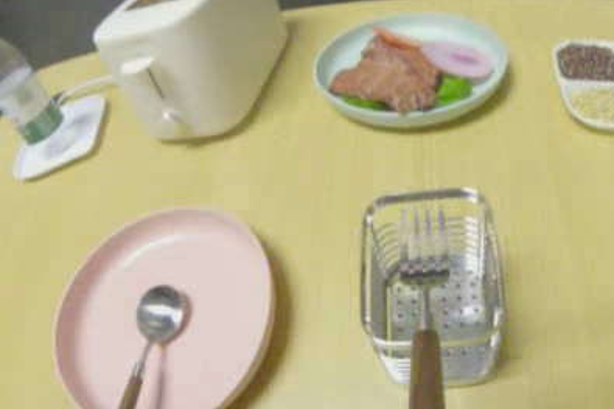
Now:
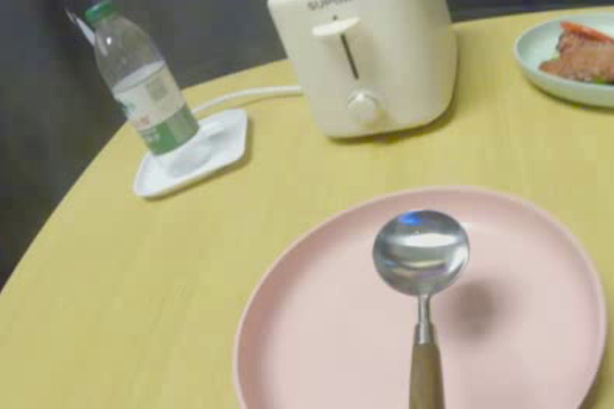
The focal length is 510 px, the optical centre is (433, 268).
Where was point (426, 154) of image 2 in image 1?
[221, 160]
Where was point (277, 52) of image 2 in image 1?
hidden
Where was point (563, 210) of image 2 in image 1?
[294, 228]
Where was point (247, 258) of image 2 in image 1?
[80, 248]
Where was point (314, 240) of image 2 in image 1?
[115, 241]
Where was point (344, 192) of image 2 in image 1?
[158, 189]
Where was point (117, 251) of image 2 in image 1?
[0, 229]
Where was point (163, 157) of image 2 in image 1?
[36, 145]
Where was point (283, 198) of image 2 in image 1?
[112, 194]
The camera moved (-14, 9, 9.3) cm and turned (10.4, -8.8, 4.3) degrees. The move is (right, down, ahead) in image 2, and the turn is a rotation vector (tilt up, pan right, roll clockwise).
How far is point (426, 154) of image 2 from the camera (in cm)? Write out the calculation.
Match in image 1: (221, 160)
Lens distortion: too large to triangulate
Estimated depth ≈ 41.8 cm
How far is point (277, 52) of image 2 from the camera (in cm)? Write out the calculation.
Match in image 1: hidden, so can't triangulate
Estimated depth ≈ 76.2 cm
